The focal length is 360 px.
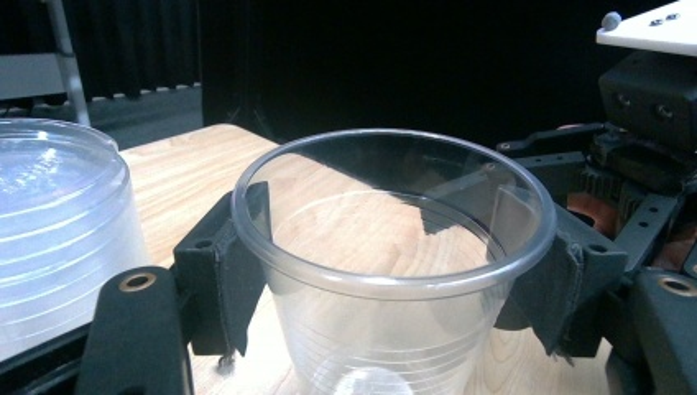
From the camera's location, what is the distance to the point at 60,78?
4.522 feet

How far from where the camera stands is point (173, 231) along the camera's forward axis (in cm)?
34.0

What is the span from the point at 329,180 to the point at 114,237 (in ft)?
0.194

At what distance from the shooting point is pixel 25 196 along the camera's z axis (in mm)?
73

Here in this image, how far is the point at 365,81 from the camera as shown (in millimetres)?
1108

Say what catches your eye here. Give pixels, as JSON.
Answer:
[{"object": "single clear plastic cup", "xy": [387, 272]}]

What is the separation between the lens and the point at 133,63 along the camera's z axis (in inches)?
80.41

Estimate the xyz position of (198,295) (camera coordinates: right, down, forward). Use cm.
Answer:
(-3.0, 2.0, 7.2)

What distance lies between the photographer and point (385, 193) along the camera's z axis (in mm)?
118

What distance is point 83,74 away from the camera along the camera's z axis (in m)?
1.870

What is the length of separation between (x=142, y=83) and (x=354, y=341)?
251.8 cm

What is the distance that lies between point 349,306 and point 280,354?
216mm

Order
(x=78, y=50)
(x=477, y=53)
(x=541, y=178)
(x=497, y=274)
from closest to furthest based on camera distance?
(x=497, y=274)
(x=541, y=178)
(x=477, y=53)
(x=78, y=50)

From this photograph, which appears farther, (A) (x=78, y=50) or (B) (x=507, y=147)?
(A) (x=78, y=50)

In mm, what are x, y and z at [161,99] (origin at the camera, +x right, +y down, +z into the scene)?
(-1161, -612, 2208)

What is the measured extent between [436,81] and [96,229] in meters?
1.016

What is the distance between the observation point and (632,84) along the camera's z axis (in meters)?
0.147

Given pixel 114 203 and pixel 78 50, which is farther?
pixel 78 50
